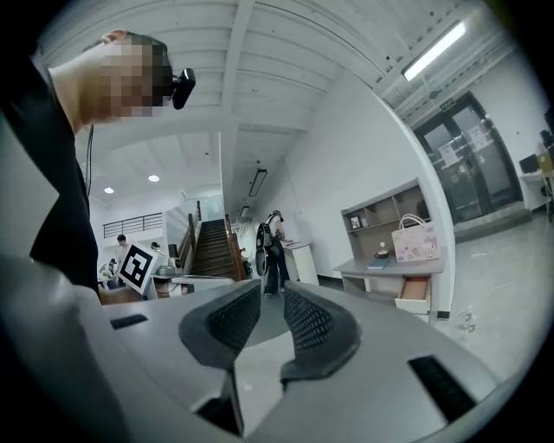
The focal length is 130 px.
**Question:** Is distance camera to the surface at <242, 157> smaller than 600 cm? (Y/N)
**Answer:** Y

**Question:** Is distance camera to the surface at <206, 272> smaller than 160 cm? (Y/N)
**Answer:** N

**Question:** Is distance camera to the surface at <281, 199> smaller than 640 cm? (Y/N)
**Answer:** Y

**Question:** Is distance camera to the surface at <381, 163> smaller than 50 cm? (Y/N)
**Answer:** N

